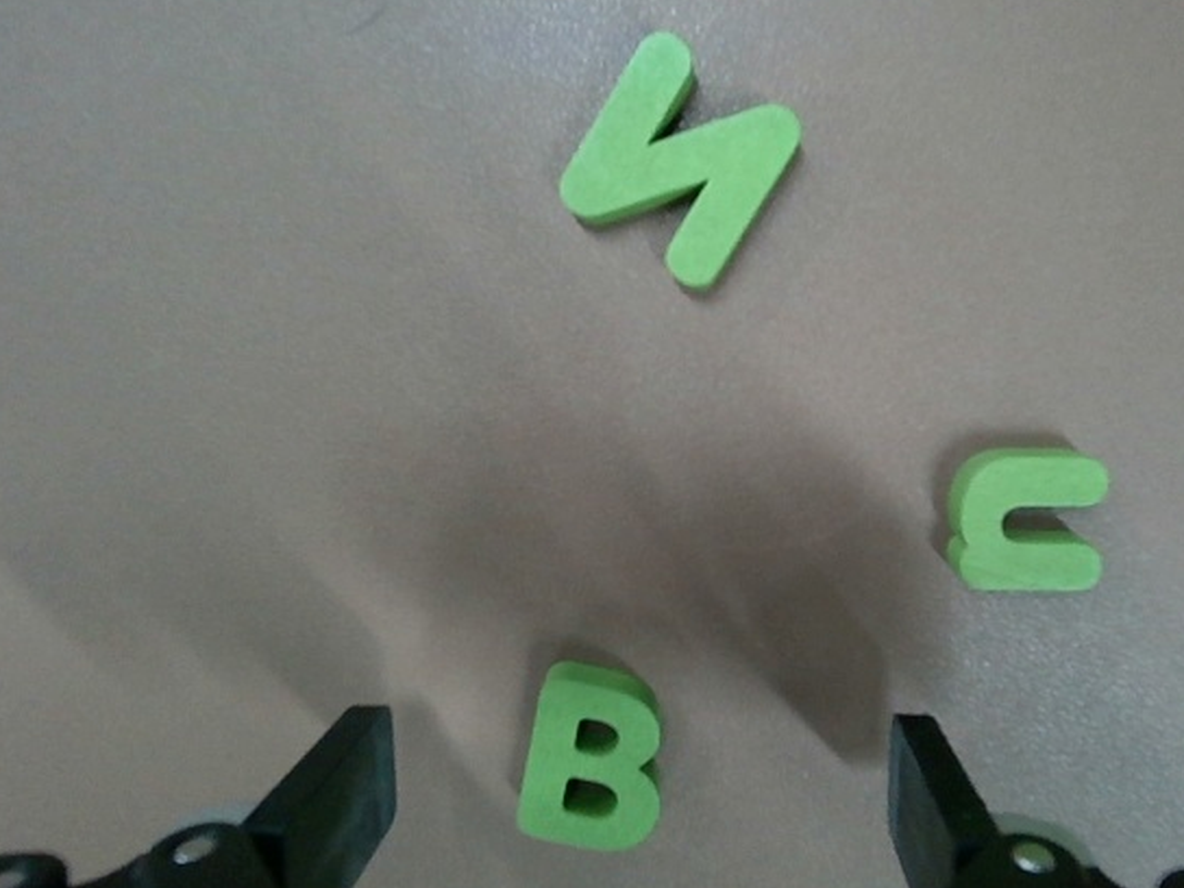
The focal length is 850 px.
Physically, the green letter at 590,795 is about 0.033 m in length.
